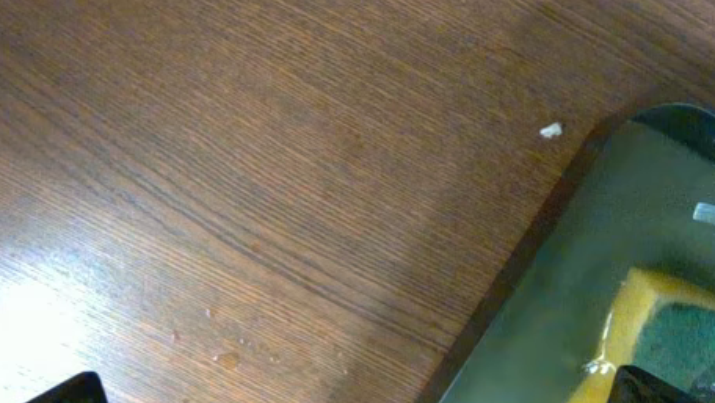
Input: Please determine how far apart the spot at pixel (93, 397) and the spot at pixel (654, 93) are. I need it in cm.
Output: Approximately 23.9 centimeters.
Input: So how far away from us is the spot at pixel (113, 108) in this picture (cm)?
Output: The camera is 24.8 centimeters from the spot at pixel (113, 108).
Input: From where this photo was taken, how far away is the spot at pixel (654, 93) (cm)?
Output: Looks like 22.5 centimeters.
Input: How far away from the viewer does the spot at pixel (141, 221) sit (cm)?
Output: Maybe 25.9 centimeters.
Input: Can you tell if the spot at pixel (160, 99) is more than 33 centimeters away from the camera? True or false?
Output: False
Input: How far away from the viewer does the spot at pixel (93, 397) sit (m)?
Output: 0.090 meters from the camera.
